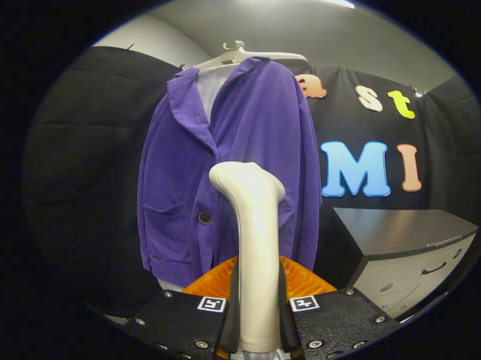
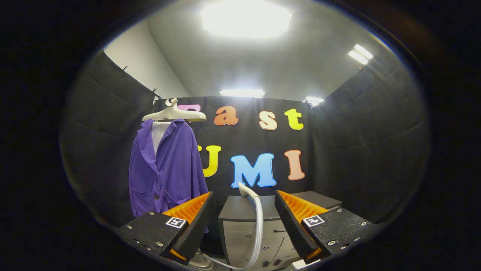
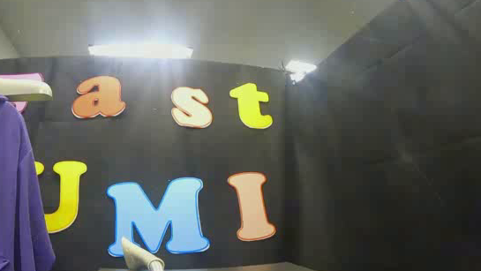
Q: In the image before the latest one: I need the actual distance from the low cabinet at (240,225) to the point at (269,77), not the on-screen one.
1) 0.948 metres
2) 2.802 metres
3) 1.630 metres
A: 2
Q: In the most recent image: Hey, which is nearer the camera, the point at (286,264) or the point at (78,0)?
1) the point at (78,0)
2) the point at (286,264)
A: 2
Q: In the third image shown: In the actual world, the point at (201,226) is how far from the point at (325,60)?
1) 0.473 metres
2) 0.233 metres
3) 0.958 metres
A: 3
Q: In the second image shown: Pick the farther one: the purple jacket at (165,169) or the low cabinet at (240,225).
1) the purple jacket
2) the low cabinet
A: 1
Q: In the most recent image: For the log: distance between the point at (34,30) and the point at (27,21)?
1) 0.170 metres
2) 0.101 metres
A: 1
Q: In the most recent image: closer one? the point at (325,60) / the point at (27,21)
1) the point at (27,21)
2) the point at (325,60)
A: 2
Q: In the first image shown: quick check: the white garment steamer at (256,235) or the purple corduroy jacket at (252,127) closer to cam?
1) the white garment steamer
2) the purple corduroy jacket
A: 1
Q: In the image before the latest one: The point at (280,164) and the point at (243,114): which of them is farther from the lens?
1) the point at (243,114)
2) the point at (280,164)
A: 1
